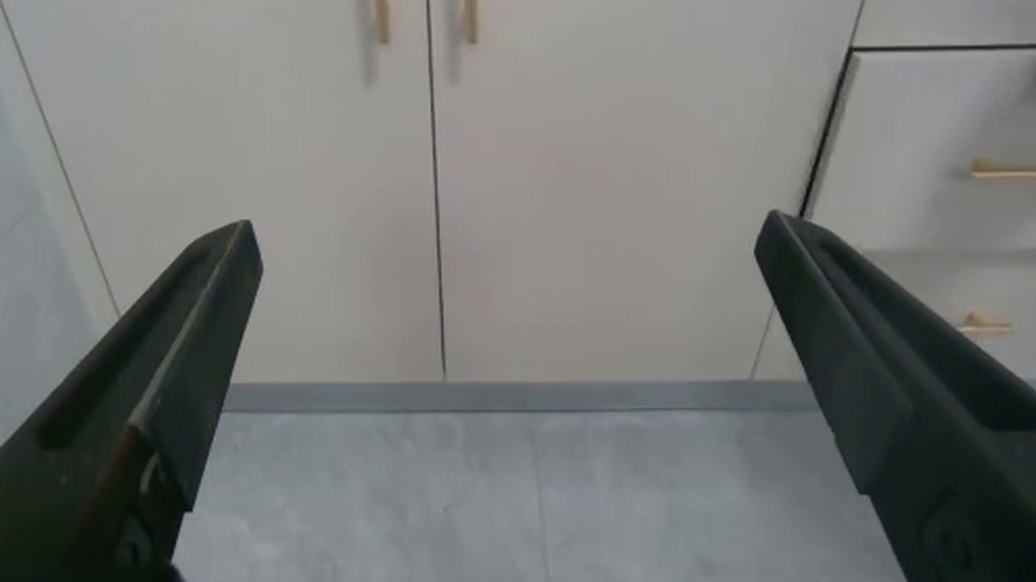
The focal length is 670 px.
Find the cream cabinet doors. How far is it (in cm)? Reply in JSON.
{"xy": [421, 135], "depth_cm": 68.8}
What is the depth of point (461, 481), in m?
0.888
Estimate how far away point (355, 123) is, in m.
0.679
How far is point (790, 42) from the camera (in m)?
0.638
